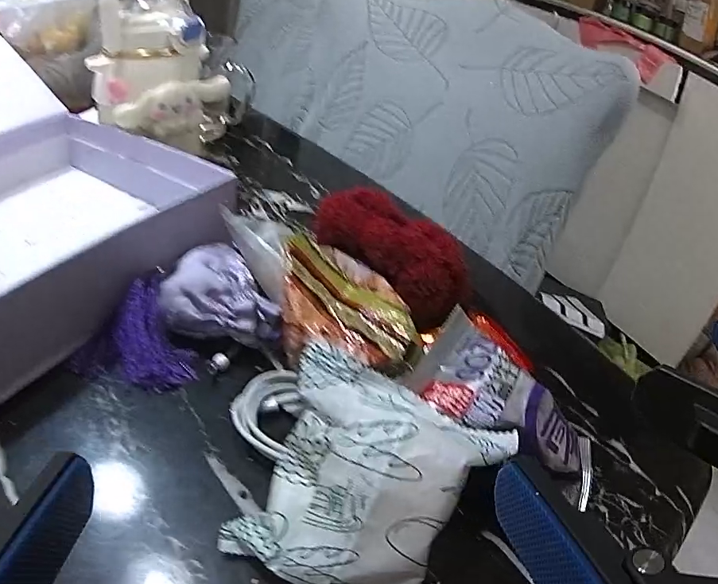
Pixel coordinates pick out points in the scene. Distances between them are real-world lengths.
Between pixel [339, 477] and pixel [583, 420], the distance is one hundred eighty-three millimetres.
Between pixel [358, 213] and pixel [623, 286], the one closer to the camera is pixel [358, 213].
Pixel [479, 223] has a depth from the camera of five hundred thirteen millimetres.
Pixel [583, 420] is at a depth of two hundred sixty-nine millimetres.
